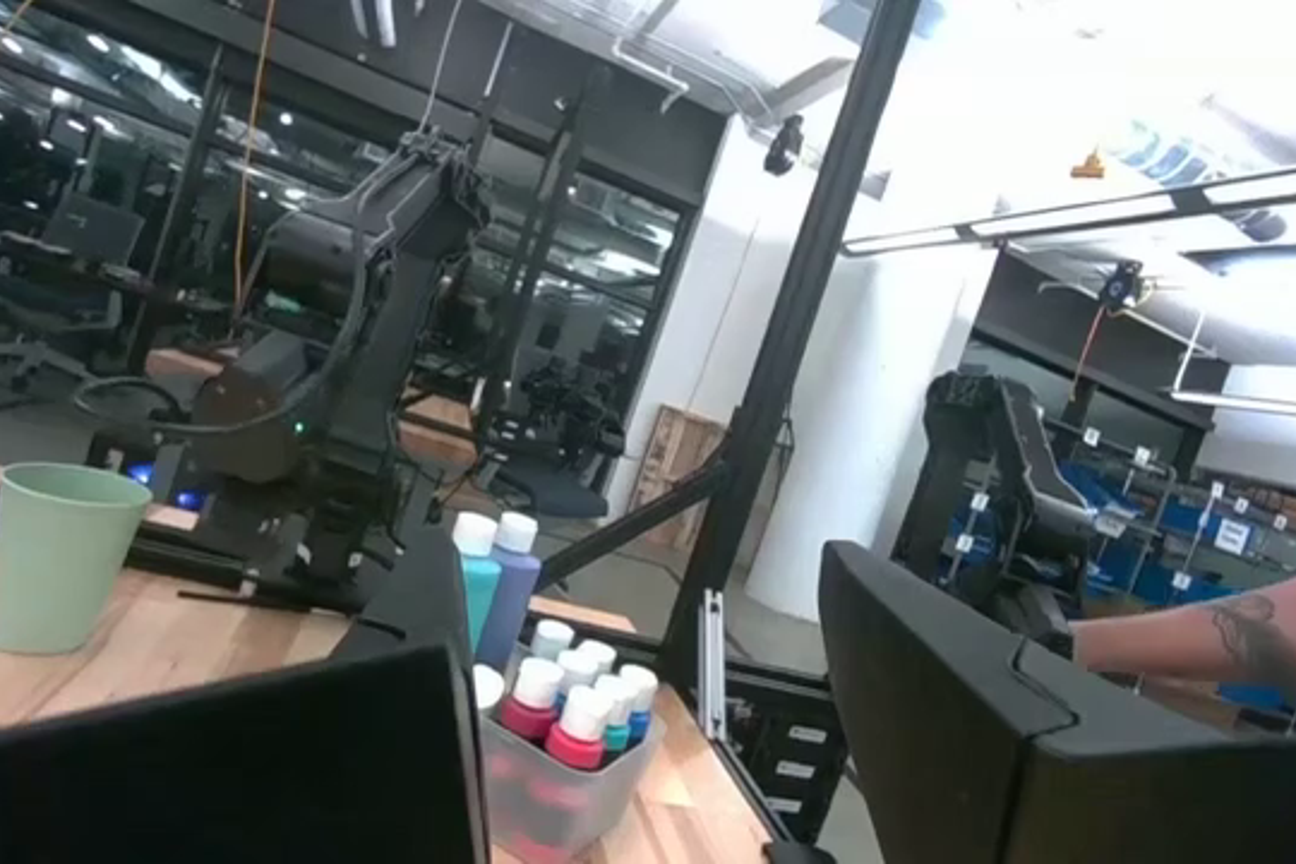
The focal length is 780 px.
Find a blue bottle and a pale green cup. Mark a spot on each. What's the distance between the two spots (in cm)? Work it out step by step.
Blue bottle: pixel (512, 579), depth ≈ 54.7 cm
Pale green cup: pixel (54, 577), depth ≈ 47.4 cm
Gap across the image ≈ 26.9 cm
Depth gap = 54.7 − 47.4 = 7.3 cm
Distance = √(gap across the image² + depth gap²) = √(26.9² + 7.3²) = 27.9 cm
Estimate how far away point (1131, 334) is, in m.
4.480
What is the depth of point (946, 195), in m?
3.641
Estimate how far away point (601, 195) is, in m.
3.930
